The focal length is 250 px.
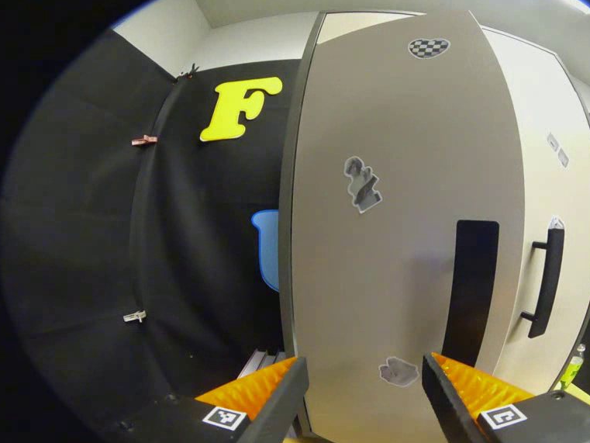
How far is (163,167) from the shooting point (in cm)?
84.7

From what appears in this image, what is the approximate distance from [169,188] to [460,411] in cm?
99.1

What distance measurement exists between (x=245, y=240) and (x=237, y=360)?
1.792 ft

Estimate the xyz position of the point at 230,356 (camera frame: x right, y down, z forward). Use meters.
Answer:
(-0.299, 0.587, 0.839)

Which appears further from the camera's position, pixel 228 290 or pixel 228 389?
pixel 228 290

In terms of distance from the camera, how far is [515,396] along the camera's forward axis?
0.04 metres

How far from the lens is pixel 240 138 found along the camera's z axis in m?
0.86

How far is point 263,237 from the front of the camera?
0.86m

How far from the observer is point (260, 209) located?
0.86 meters

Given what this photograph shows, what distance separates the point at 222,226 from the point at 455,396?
86.4 cm

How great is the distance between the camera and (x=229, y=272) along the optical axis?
2.819ft

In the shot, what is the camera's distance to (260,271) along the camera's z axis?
86.6cm

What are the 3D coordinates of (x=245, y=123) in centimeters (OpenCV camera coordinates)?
(-20.8, -41.3, 86.3)

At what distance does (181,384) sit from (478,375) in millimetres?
1152

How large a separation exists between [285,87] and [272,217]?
587 mm

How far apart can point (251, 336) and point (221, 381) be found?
314mm

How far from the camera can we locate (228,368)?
32.80 inches

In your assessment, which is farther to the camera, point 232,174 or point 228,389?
point 232,174

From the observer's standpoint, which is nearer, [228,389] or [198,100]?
[228,389]

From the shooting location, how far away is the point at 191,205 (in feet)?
2.81

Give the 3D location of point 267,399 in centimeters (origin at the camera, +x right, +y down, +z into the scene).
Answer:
(-2.0, 8.9, 8.6)
